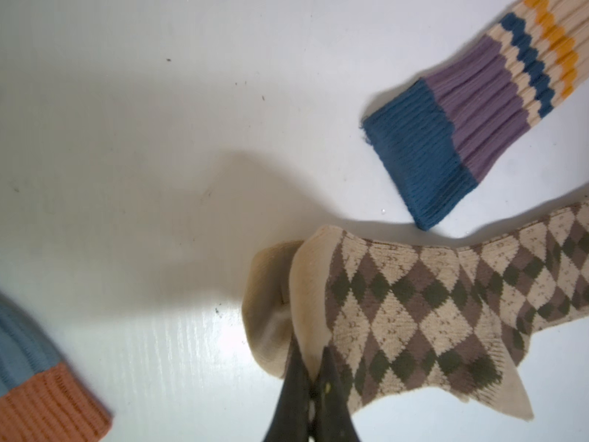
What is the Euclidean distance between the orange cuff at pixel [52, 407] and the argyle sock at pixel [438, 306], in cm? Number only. 19.9
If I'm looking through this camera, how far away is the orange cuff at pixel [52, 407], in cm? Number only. 11.8
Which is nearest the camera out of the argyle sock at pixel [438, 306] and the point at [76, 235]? point at [76, 235]
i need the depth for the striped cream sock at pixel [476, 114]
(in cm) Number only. 13.8
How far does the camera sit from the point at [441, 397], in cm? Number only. 16.8
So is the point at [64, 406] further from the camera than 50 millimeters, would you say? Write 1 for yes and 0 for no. 1
